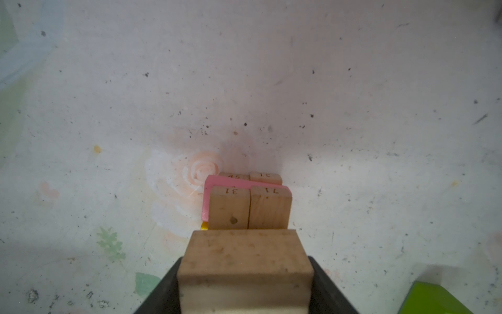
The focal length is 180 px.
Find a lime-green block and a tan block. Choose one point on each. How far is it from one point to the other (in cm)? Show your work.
Lime-green block: pixel (429, 299), depth ≈ 15.9 cm
Tan block: pixel (271, 200), depth ≈ 10.5 cm
Difference across the image ≈ 17.8 cm
Depth difference = 15.9 - 10.5 = 5.4 cm
Straight-line distance = sqrt(difference across the image^2 + depth difference^2) = sqrt(17.8^2 + 5.4^2) = 18.6 cm
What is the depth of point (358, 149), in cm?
14.2
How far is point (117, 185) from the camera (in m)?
0.149
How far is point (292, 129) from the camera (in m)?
0.138
